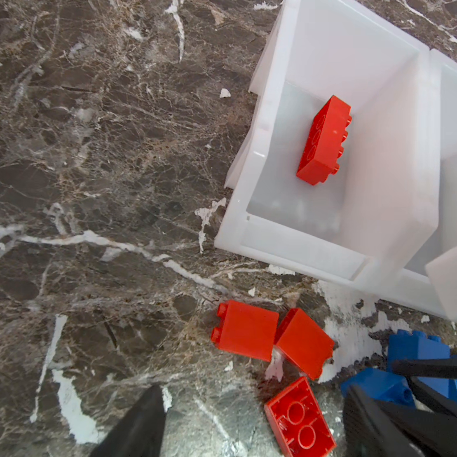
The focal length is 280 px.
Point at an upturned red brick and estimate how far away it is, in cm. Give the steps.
Position in the image: (298, 423)
Edge pixels: (276, 438), (323, 417)
Span in the image = √((323 − 276)² + (438 − 417)²) = 51 px
True span ≈ 3.5 cm
Distance from the camera = focal length × true span ÷ span in the image = 280 × 3.5 ÷ 51 = 19.2 cm
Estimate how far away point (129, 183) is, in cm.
20.1
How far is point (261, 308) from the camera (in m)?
0.215
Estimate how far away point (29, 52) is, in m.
0.197
